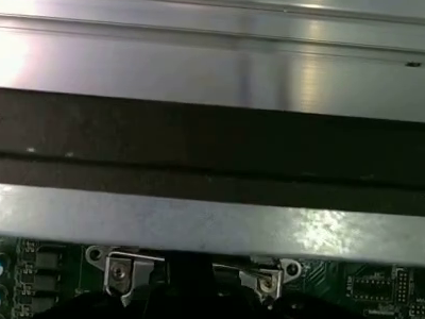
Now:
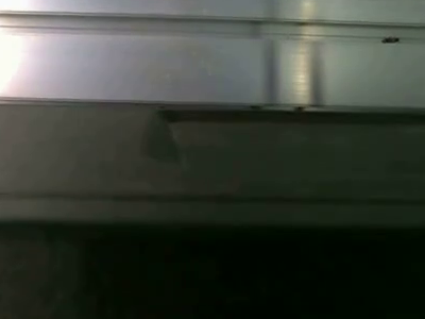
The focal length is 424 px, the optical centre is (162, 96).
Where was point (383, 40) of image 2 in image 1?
[406, 64]
